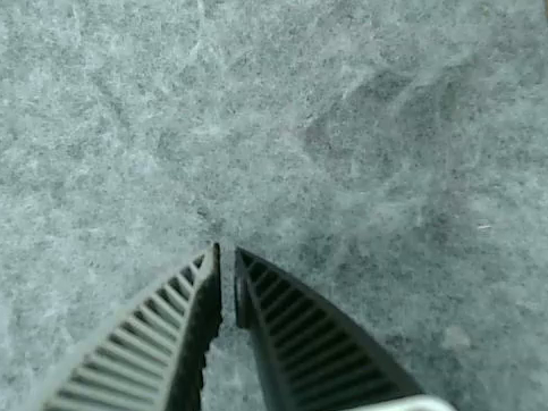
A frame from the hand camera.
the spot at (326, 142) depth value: 15.4 centimetres
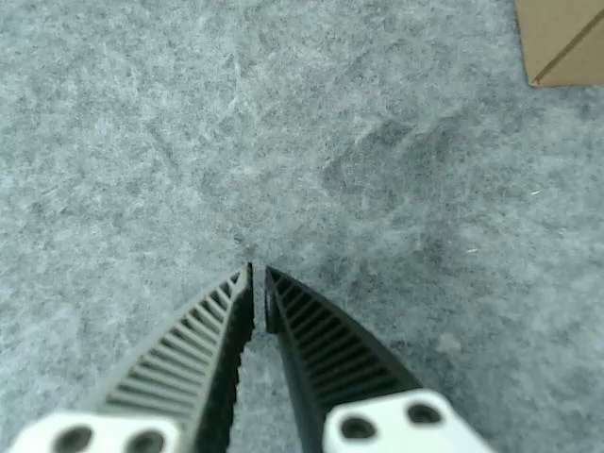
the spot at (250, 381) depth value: 14.2 centimetres
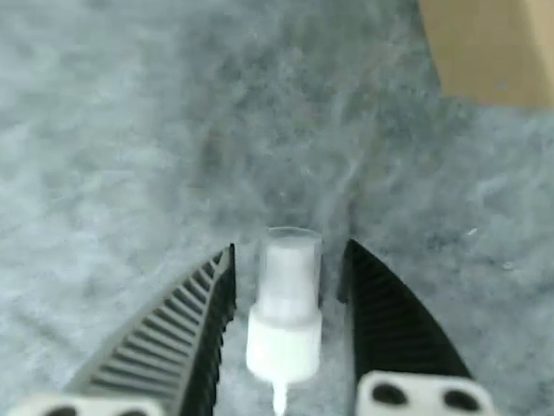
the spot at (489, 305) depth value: 13.1 centimetres
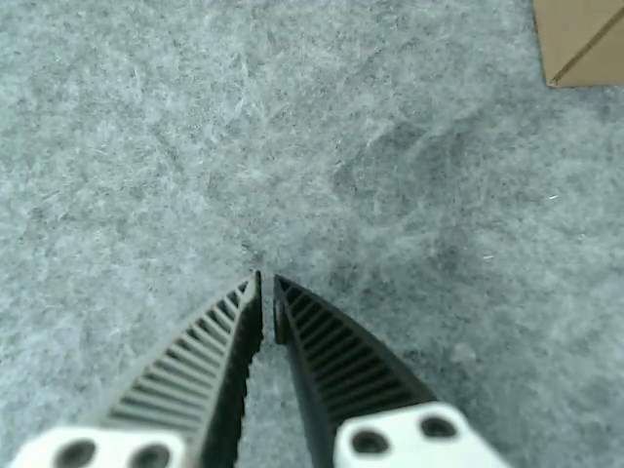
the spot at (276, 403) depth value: 14.1 centimetres
